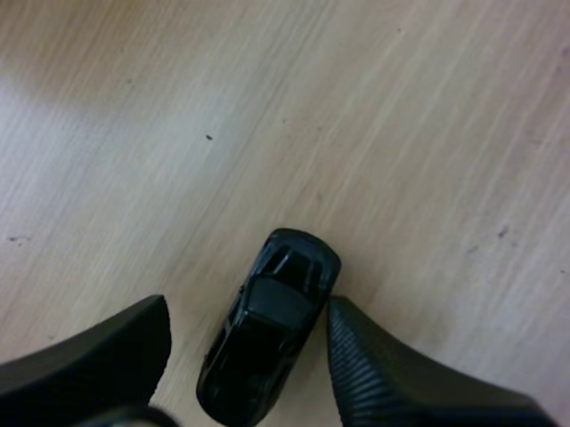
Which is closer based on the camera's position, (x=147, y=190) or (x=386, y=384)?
(x=386, y=384)

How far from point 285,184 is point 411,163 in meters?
0.046

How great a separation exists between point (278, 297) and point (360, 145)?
0.062 m

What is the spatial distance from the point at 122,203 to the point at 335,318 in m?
0.096

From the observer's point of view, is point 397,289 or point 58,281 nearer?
point 397,289

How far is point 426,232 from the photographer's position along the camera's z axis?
123 mm

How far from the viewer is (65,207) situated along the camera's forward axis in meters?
0.144

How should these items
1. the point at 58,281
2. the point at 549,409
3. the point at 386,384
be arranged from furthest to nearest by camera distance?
1. the point at 58,281
2. the point at 549,409
3. the point at 386,384

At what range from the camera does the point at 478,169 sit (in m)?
0.121

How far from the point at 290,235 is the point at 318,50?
0.071 metres

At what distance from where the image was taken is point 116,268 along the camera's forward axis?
0.140 meters

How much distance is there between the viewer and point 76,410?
0.240 ft

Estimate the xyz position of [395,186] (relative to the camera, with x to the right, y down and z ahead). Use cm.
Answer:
(3.9, -1.1, 12.5)

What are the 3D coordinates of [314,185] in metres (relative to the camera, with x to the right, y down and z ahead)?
(0.010, -0.012, 0.129)

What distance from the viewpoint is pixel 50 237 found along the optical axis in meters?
0.145

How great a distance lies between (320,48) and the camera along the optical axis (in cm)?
13.0

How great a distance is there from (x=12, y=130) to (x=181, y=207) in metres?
0.086

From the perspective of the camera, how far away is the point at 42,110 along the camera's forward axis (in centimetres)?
14.7

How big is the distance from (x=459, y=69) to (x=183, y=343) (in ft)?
0.476

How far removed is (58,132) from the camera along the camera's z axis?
146mm

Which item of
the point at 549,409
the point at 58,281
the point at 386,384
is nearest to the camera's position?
the point at 386,384

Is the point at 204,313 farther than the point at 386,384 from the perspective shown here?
Yes

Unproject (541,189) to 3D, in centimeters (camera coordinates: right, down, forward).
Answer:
(8.8, -1.0, 11.7)
